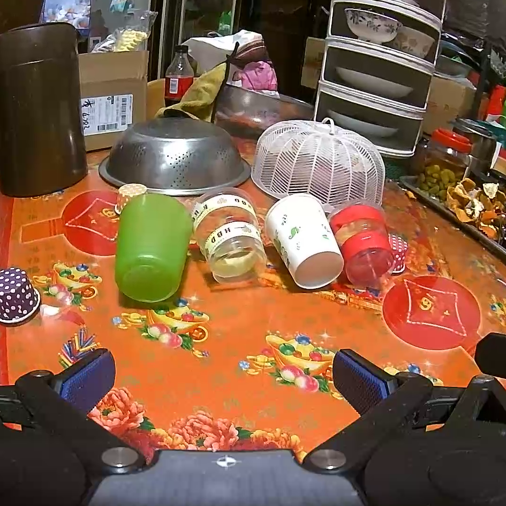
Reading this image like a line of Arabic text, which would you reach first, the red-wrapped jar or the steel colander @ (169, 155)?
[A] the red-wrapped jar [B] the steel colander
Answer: [A]
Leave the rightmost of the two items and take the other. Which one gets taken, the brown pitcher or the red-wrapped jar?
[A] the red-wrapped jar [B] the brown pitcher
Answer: [B]
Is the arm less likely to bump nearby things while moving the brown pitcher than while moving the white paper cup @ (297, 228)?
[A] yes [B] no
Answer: [B]
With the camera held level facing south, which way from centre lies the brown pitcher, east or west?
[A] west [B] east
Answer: [B]
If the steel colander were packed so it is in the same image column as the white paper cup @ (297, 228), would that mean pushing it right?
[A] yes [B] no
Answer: [A]
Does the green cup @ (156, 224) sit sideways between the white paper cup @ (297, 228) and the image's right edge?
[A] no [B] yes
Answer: [A]
